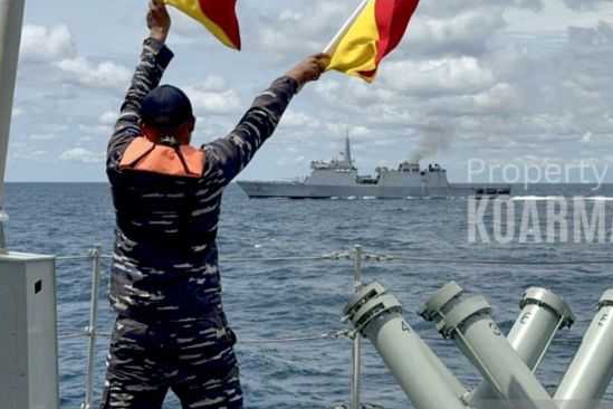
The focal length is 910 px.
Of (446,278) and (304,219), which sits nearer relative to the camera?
(446,278)

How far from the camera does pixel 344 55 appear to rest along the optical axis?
2.96m

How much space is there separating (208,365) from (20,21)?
1.40 meters

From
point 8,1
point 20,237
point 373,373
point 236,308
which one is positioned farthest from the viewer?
point 20,237

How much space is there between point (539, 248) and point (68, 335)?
38.3m

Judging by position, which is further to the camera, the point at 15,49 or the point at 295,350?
the point at 295,350

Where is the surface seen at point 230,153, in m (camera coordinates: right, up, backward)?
(-0.20, 0.13, -2.41)

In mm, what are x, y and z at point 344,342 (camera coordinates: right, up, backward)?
(519, -1887, -12569)

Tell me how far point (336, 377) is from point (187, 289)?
855 centimetres

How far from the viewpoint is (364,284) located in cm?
313

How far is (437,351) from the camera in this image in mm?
11258

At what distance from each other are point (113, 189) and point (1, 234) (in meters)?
0.88

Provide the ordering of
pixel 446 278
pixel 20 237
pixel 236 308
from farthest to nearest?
pixel 20 237, pixel 446 278, pixel 236 308

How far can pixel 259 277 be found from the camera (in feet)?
72.9

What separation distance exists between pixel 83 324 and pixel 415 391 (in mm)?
12424

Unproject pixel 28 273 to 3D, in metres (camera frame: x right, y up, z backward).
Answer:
(-0.92, -0.23, -3.02)

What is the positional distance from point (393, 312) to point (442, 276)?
773 inches

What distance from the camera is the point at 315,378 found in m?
10.7

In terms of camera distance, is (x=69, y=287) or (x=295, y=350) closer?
(x=295, y=350)

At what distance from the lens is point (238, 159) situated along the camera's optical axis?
7.95 ft

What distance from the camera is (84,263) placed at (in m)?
25.1

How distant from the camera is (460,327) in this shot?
2.98 m

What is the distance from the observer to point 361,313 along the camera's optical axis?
302cm
